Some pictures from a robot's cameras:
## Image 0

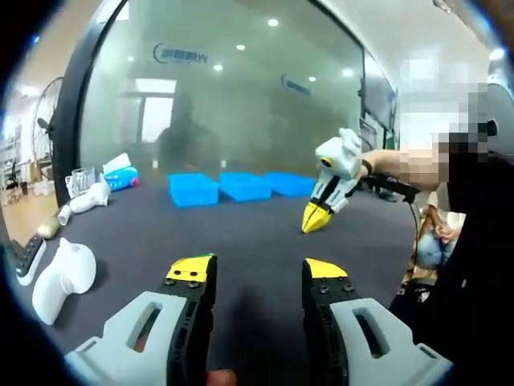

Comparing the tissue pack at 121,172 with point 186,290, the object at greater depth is the tissue pack at 121,172.
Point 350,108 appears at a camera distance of 115.0 centimeters.
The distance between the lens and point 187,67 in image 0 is 50.9 centimeters.
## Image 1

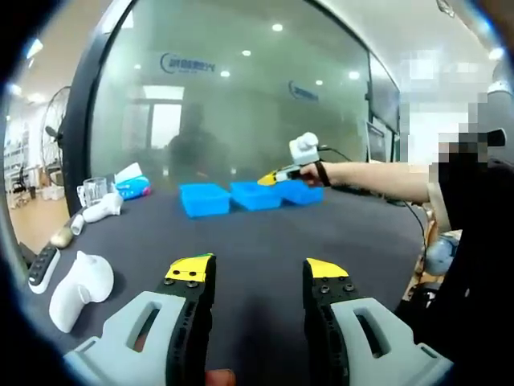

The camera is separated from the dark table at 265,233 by 34.9 centimeters.
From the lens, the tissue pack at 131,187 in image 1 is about 43.8 centimeters away.
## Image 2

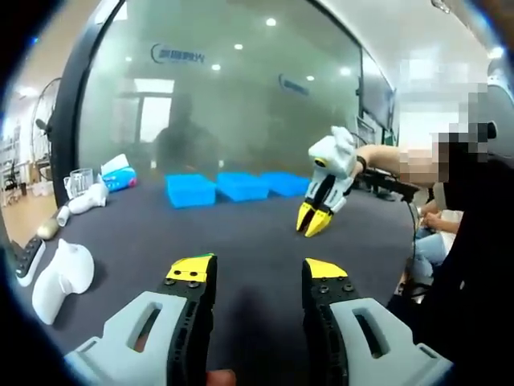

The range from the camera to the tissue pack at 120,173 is 40.5 centimeters.
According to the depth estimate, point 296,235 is 30.7 centimeters from the camera.
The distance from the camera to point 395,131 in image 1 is 85.1 centimeters.
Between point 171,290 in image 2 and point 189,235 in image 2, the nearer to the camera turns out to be point 171,290 in image 2.
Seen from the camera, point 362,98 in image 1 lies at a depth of 115.7 centimeters.
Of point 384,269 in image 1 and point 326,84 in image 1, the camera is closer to point 384,269 in image 1.
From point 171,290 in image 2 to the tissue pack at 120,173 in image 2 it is 54.6 centimeters.
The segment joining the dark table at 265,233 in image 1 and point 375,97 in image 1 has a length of 85.1 centimeters.
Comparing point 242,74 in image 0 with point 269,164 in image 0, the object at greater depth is point 269,164 in image 0.
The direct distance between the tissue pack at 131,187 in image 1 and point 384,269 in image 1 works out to 68.7 centimeters.
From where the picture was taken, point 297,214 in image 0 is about 41.3 centimeters away.
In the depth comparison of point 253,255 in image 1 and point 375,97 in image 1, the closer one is point 253,255 in image 1.
